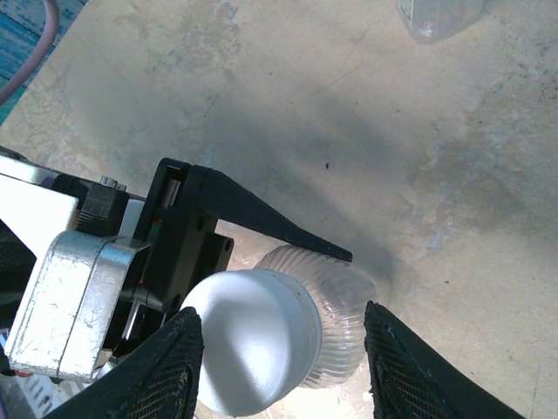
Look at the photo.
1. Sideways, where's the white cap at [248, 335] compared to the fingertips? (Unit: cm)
Left 1.0 centimeters
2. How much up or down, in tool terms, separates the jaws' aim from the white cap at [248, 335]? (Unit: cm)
Down 0.3 centimeters
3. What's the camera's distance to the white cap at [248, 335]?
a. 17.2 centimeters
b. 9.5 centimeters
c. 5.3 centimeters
b.
